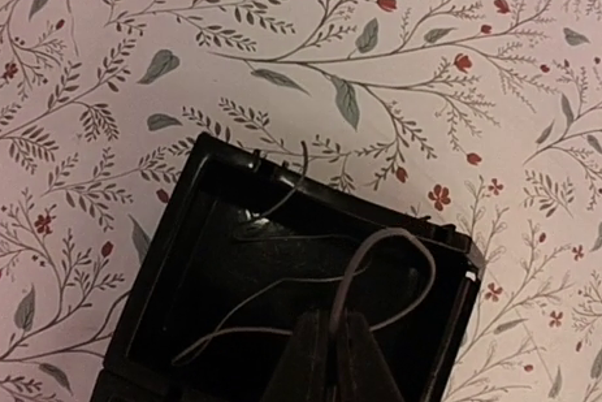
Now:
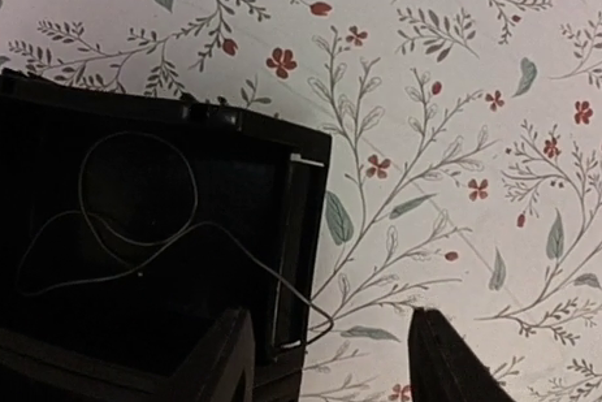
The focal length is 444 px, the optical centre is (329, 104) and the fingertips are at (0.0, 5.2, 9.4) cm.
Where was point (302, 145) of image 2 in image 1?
[479, 267]
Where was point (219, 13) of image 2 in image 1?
[396, 143]
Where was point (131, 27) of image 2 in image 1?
[318, 134]
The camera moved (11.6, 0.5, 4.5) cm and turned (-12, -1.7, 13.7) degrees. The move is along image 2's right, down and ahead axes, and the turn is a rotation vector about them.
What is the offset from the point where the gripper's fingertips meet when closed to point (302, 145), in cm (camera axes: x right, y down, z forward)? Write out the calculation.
Same point in image 1: (479, 267)
Lens distortion: too large to triangulate
Depth by eye ≈ 19.6 cm
Right of the camera = (x - centre x) × depth / focal length = (302 - 329) × 19.6 / 444 = -1.2 cm
Down from the camera = (y - centre y) × depth / focal length = (145 - 104) × 19.6 / 444 = 1.8 cm
Offset = (right, down, depth) - fingertips = (-1.2, 1.8, 19.6) - (0.0, 5.2, 9.4) = (-1.2, -3.4, 10.2) cm
Between the fingers? no
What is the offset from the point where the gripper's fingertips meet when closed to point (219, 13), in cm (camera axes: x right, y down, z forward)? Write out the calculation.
Same point in image 1: (396, 143)
Lens distortion: small
With the camera's turn undone = (396, 143) rotated by (12, 1.7, -13.7) degrees = (406, 32)
Parallax in x = 406 - 219 = 187 px
Pixels from centre = 406 - 329 = 77 px
Depth = (focal length × move right - pixels from centre × move ahead) / parallax = (444 × 11.6 - 77 × 4.5) / 187 = (5150.4 - 346.5) / 187 = 4803.9 / 187 = 25.7 cm
Right of the camera ≈ -6.7 cm
Down from the camera ≈ -5.4 cm
Offset = (right, down, depth) - fingertips = (-6.7, -5.4, 25.7) - (0.0, 5.2, 9.4) = (-6.7, -10.6, 16.3) cm
Between the fingers? no
